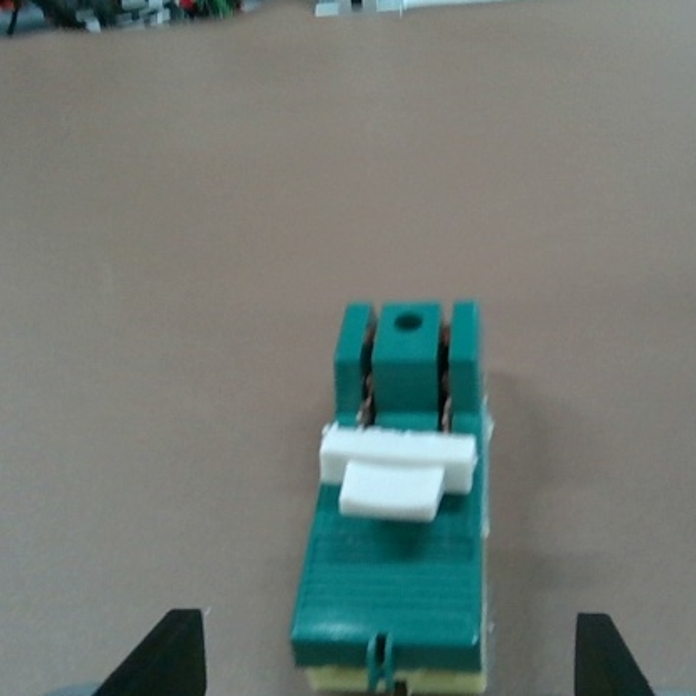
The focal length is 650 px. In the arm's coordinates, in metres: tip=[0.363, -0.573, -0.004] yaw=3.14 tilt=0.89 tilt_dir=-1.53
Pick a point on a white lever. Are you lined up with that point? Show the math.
White lever: at (397, 472)
Where the gripper would land if lowered vertically: (389, 650)
Offset right in the image ≈ 0.006 m
Offset up in the image ≈ 0.026 m
Image right, in the arm's axes = (cos(yaw), sin(yaw)) = (cos(3.14), sin(3.14)) = (-1.000, 0.002)
Image up, in the arm's axes = (-sin(yaw), cos(yaw)) = (-0.002, -1.000)
Move = offset right · image right + offset up · image up = 0.006 · (-1.000, 0.002) + 0.026 · (-0.002, -1.000) = (-0.006, -0.026) m
Goal = tip + move = (0.363, -0.573) + (-0.006, -0.026) = (0.357, -0.599) m
Distance to move = √((-0.006)² + (-0.026)²) = 0.027 m
Lined up (within 0.02 m)? 0.027 ≥ 0.02, so no
